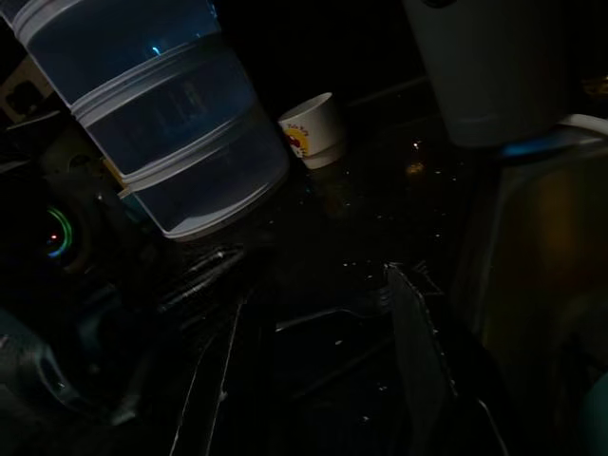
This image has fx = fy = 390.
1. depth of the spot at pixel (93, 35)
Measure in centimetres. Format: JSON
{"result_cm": 45.4}
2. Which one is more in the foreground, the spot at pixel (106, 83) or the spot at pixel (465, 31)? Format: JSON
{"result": "spot at pixel (465, 31)"}
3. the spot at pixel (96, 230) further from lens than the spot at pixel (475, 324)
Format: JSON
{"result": true}
